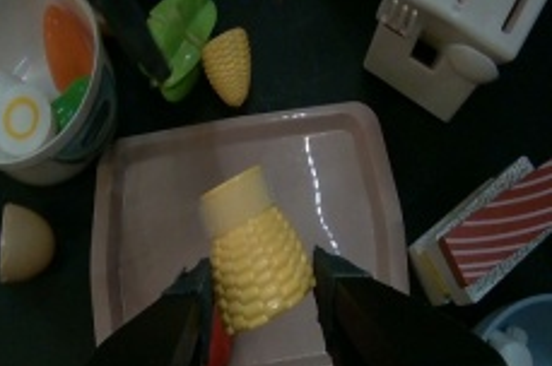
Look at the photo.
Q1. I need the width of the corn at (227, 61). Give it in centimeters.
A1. 3.5 centimeters

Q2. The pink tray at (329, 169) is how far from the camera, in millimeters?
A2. 302 millimeters

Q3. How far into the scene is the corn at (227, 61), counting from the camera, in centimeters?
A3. 28.7 centimeters

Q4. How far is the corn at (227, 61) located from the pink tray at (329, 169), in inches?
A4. 4.0 inches

